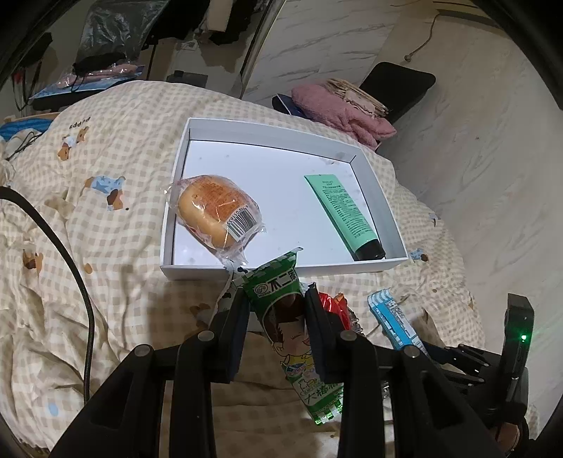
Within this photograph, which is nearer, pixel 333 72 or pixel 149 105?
pixel 149 105

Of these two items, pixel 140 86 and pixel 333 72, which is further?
pixel 333 72

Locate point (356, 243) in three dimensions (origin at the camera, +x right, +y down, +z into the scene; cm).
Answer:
(9.2, 0.4, 23.5)

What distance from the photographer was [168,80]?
1073mm

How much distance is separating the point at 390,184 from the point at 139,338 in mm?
501

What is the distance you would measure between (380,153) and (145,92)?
3.360 ft

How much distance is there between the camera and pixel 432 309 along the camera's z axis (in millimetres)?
317

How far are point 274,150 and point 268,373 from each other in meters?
0.276

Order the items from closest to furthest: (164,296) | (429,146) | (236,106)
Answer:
1. (164,296)
2. (236,106)
3. (429,146)

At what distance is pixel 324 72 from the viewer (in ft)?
3.329

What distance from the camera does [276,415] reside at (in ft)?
0.386

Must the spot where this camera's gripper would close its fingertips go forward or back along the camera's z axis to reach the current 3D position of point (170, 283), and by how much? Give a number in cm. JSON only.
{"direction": "forward", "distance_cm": 3.9}

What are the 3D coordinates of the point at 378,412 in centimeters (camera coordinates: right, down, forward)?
(2.8, 4.7, 4.0)

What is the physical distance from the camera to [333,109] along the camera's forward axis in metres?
0.620

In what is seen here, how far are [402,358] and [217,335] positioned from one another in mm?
72

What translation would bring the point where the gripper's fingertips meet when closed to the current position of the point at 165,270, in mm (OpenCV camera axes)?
(-86, -12, 23)

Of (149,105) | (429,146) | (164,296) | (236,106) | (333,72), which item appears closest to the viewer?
(164,296)

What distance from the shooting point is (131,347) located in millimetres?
135

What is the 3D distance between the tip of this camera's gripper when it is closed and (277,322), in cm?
2.3

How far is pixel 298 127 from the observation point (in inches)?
12.88

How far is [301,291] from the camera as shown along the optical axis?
11.1 centimetres

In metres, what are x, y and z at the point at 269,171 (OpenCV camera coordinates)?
(-0.008, -0.091, 0.272)

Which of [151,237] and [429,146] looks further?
[429,146]

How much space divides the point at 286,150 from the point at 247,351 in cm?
26.7

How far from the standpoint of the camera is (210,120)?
0.778 feet

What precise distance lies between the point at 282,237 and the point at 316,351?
0.530 feet

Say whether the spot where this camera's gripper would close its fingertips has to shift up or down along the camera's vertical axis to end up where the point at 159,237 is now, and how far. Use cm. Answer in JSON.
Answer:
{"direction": "up", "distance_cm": 3.8}
